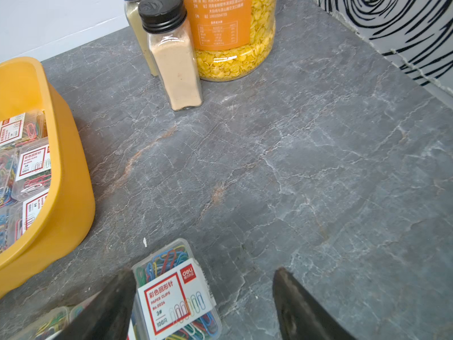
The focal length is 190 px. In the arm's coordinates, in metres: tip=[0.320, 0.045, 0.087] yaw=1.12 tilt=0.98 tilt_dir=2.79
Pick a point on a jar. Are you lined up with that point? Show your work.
Jar: at (232, 48)
Spot straight below the gripper: (219, 280)
Gap right in the picture ≈ 0.028 m
Gap up in the picture ≈ 0.220 m
Picture right, in the arm's axes = (cos(yaw), sin(yaw)) = (cos(1.12), sin(1.12)) = (0.436, 0.900)
Picture up, in the arm's axes = (-sin(yaw), cos(yaw)) = (-0.900, 0.436)
Move = gap right × picture right + gap up × picture up = 0.028 × (0.436, 0.900) + 0.220 × (-0.900, 0.436) = (-0.186, 0.121) m
New position = tip + move = (0.320, 0.045) + (-0.186, 0.121) = (0.134, 0.166) m
Distance to move = √((-0.186)² + 0.121²) = 0.222 m
Lined up (within 0.02 m)? 0.222 ≥ 0.02, so no
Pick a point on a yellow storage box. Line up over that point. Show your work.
Yellow storage box: at (10, 90)
Spot straight below the gripper: (219, 280)
Gap right in the picture ≈ -0.262 m
Gap up in the picture ≈ 0.201 m
Picture right, in the arm's axes = (cos(yaw), sin(yaw)) = (cos(1.12), sin(1.12)) = (0.436, 0.900)
Picture up, in the arm's axes = (-sin(yaw), cos(yaw)) = (-0.900, 0.436)
Move = gap right × picture right + gap up × picture up = -0.262 × (0.436, 0.900) + 0.201 × (-0.900, 0.436) = (-0.295, -0.148) m
New position = tip + move = (0.320, 0.045) + (-0.295, -0.148) = (0.025, -0.103) m
Distance to move = √((-0.295)² + (-0.148)²) = 0.330 m
Lined up already (within 0.02 m)? 0.330 ≥ 0.02, so no
